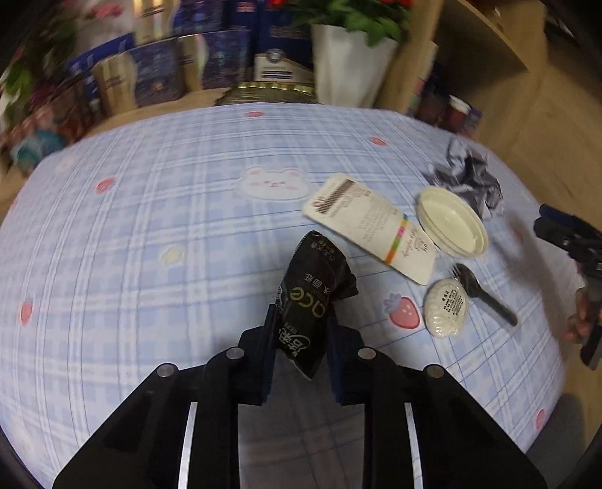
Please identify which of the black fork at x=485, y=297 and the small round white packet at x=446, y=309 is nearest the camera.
The small round white packet
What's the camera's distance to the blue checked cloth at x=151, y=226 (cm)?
About 15.8 cm
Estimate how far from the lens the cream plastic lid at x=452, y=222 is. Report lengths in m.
About 0.209 m
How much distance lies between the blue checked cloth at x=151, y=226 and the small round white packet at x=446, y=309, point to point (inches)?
About 9.1 in
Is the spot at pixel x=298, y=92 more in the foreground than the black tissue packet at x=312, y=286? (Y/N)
N
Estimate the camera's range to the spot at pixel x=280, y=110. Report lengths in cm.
About 31.4 cm
